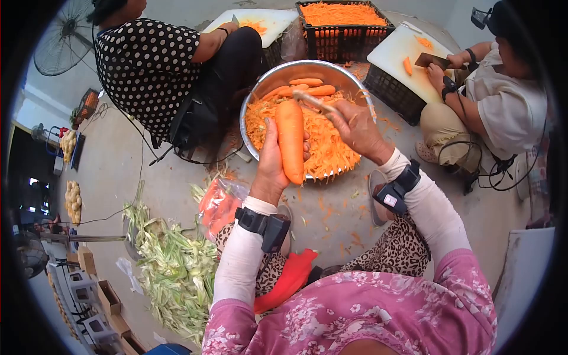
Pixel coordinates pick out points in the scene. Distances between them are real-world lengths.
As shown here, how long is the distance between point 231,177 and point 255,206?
56.9 centimetres

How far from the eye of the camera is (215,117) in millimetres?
604

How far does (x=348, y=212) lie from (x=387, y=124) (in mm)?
477

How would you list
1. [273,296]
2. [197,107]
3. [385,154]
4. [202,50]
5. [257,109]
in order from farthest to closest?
[257,109]
[197,107]
[202,50]
[273,296]
[385,154]

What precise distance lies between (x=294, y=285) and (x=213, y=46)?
28.68 inches

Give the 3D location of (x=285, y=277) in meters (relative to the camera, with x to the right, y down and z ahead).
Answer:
(0.000, 0.243, 0.372)

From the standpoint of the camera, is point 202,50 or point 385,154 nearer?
point 385,154

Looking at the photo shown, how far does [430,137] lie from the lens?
1.446 ft

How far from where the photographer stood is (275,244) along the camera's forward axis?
29.0 cm

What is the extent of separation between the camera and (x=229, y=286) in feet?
0.851

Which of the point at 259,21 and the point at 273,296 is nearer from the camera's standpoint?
the point at 273,296

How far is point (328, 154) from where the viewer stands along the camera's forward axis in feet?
2.083

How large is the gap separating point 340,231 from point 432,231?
507mm

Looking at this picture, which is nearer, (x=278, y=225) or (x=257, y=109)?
(x=278, y=225)

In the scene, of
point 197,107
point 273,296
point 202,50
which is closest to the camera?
point 273,296

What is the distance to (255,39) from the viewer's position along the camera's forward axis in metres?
0.520

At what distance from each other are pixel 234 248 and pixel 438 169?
101.4cm

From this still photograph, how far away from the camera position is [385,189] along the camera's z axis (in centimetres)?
27.6

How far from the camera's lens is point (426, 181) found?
0.808 feet

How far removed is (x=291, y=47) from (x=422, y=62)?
648 millimetres

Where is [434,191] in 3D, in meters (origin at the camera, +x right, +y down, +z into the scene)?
(0.261, 0.032, 0.236)

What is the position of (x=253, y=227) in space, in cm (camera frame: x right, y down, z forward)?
(-5.5, 9.4, 30.1)

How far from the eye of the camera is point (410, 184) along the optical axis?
25.8 cm
